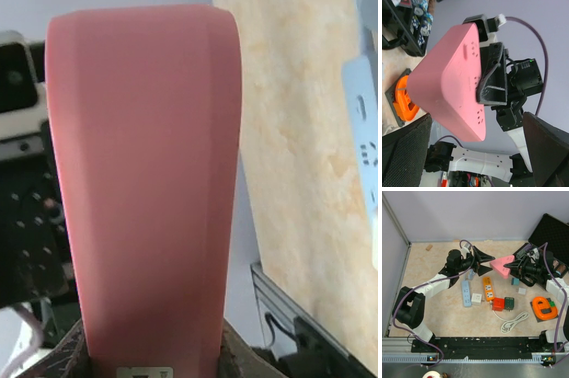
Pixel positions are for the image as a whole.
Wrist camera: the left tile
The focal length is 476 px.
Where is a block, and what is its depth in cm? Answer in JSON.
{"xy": [143, 184], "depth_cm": 8.5}
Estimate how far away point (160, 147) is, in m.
0.08
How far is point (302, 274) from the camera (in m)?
0.68
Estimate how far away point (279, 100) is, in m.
0.58
